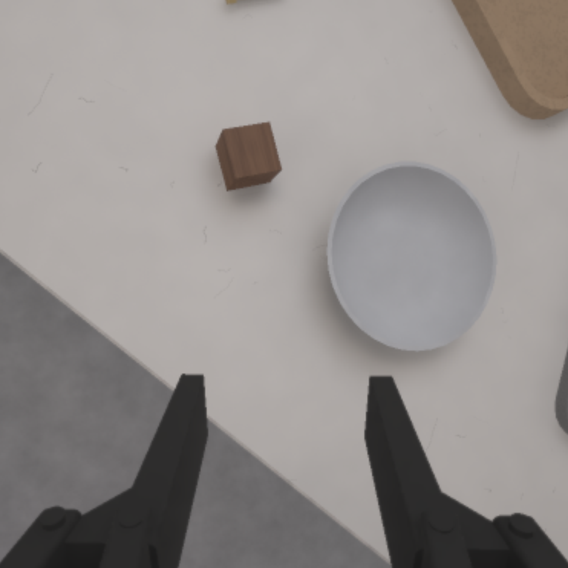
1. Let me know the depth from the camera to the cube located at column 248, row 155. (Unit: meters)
That's 0.293 meters.
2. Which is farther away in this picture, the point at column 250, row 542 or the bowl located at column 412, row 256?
The point at column 250, row 542 lies farther out.
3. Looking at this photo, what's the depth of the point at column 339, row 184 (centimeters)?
Somewhere near 34.0 centimeters.
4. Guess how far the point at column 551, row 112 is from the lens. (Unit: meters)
Close to 0.379 meters.
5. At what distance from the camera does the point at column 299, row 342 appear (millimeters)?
Maybe 324 millimeters.
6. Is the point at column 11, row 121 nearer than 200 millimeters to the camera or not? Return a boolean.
false
